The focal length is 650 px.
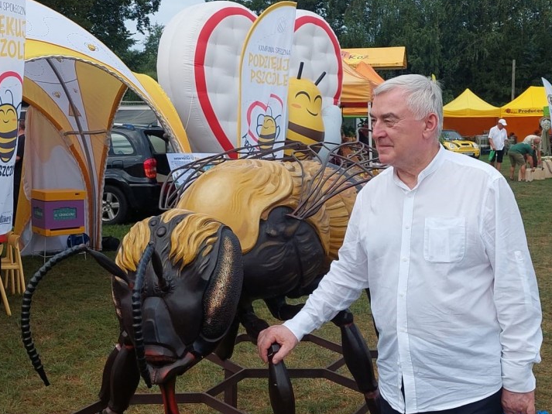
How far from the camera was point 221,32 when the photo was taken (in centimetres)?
802

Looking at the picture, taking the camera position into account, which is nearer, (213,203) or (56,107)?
(213,203)

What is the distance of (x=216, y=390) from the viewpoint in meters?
3.30

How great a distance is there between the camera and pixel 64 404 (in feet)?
12.9

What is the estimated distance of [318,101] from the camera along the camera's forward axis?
29.3 ft

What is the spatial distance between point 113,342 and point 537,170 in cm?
1427

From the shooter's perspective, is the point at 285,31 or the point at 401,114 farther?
the point at 285,31

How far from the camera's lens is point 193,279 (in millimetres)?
2021

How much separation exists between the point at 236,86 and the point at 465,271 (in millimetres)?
6749

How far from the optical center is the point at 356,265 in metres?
2.04

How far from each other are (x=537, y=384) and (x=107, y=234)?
6.24 m

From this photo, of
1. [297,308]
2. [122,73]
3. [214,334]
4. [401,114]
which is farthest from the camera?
[122,73]

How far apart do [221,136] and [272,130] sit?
0.96 metres

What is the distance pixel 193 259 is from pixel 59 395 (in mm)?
2515

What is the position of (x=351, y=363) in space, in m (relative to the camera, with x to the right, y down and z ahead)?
(0.36, 0.74, 3.08)

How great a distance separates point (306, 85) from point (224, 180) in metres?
6.71

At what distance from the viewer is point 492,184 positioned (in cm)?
173

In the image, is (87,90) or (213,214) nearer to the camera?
(213,214)

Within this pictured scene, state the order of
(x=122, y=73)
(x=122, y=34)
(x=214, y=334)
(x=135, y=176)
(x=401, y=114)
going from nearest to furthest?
(x=401, y=114)
(x=214, y=334)
(x=122, y=73)
(x=135, y=176)
(x=122, y=34)

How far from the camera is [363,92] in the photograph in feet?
45.5

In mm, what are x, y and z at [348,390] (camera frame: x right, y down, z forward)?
(462, 1176, 4186)

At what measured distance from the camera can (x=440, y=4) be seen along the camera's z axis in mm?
43247

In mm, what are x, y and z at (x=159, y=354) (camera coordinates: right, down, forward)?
(-349, 442, 1961)
